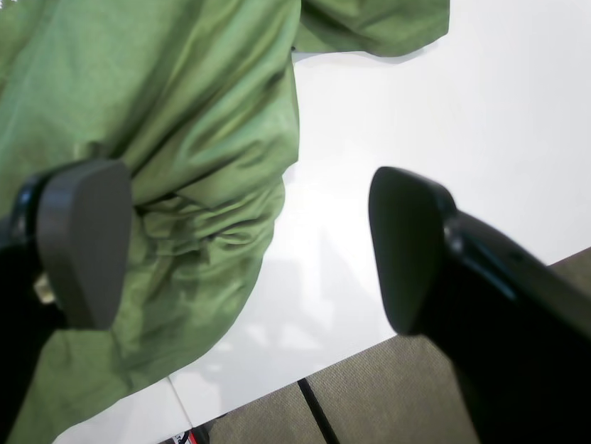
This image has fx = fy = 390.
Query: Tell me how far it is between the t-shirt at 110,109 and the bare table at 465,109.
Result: 238 mm
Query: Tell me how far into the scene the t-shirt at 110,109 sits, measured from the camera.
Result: 160 mm
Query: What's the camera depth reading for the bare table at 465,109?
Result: 290 mm
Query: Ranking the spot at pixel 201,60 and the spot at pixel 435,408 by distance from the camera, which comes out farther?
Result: the spot at pixel 435,408
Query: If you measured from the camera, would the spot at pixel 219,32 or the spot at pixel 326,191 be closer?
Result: the spot at pixel 219,32
